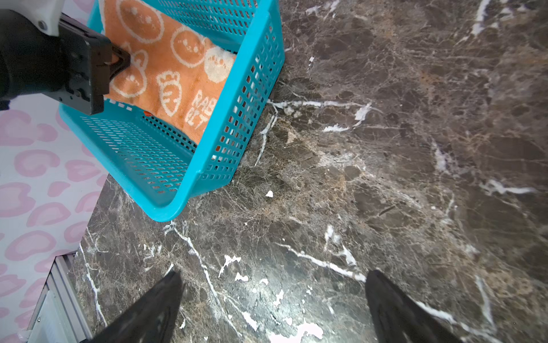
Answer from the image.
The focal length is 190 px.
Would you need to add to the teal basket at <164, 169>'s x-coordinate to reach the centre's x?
yes
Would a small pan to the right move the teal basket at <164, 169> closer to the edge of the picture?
yes
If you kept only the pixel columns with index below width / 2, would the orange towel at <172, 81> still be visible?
yes
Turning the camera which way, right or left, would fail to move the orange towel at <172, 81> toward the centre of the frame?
right
